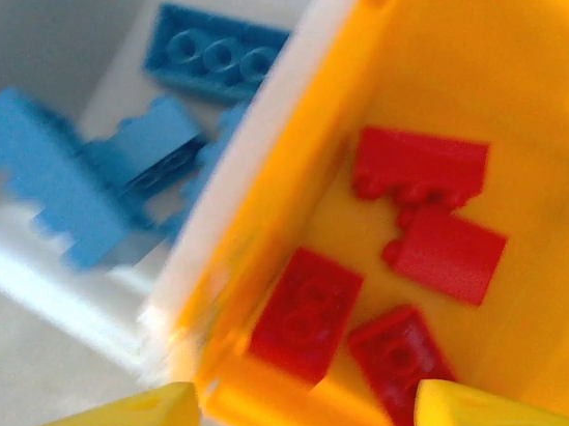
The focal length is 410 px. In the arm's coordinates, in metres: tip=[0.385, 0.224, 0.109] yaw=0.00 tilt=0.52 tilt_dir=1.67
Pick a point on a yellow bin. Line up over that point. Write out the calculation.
Yellow bin: at (535, 100)
Going straight down, the gripper lands at: (315, 352)
Gap right in the image ~ 0.086 m
Gap up in the image ~ 0.095 m
Image right, in the arm's axes = (cos(yaw), sin(yaw)) = (cos(0.00), sin(0.00)) = (1.000, 0.000)
Image up, in the arm's axes = (-sin(yaw), cos(yaw)) = (0.000, 1.000)
Move = gap right * image right + gap up * image up = 0.086 * (1.000, 0.000) + 0.095 * (0.000, 1.000) = (0.086, 0.095) m
Goal = tip + move = (0.385, 0.224) + (0.086, 0.095) = (0.471, 0.319) m
Distance to move = sqrt(0.086**2 + 0.095**2) = 0.128 m
Already lined up (within 0.02 m)? 0.128 >= 0.02, so no
